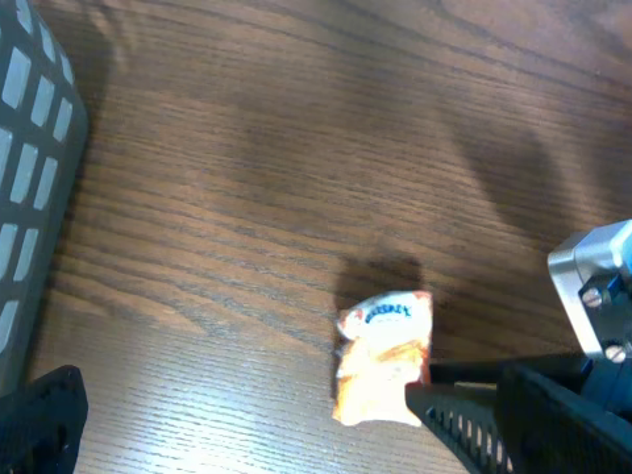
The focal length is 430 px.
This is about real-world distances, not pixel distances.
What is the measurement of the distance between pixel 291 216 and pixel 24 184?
141 mm

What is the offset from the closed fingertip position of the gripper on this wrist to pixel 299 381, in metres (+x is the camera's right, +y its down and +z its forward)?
(-0.003, 0.052, 0.159)

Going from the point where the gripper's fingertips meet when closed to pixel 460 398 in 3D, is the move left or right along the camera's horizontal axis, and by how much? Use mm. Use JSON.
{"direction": "right", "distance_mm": 71}

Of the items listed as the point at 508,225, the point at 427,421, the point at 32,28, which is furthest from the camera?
the point at 508,225

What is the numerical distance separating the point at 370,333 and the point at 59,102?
0.638 feet

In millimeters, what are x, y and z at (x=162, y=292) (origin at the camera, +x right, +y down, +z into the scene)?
(-93, 34, 253)

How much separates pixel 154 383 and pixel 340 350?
0.112 m

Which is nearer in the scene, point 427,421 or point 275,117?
point 427,421

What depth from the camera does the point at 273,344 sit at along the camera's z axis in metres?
0.255

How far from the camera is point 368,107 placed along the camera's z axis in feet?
0.900

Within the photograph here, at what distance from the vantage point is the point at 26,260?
200 mm

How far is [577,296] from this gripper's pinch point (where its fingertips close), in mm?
116

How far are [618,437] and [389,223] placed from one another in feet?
0.679

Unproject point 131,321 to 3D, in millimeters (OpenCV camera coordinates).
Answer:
(-111, 51, 250)

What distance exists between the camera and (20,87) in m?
0.164

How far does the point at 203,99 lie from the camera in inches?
10.51

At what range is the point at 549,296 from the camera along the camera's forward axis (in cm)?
27.1

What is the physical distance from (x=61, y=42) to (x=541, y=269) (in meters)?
0.336

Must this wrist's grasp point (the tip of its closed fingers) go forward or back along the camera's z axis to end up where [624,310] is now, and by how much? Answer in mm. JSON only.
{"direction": "forward", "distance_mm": 50}

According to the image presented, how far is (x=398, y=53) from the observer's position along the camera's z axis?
28.0cm

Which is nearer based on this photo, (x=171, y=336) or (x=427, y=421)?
(x=427, y=421)

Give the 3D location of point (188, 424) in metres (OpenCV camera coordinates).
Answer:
(-0.075, 0.111, 0.246)

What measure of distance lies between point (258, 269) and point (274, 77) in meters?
0.123

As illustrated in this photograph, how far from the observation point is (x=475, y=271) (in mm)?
269

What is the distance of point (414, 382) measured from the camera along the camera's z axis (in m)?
0.220

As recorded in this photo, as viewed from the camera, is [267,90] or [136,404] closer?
[136,404]

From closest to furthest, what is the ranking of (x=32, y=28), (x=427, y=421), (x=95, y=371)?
(x=32, y=28)
(x=427, y=421)
(x=95, y=371)
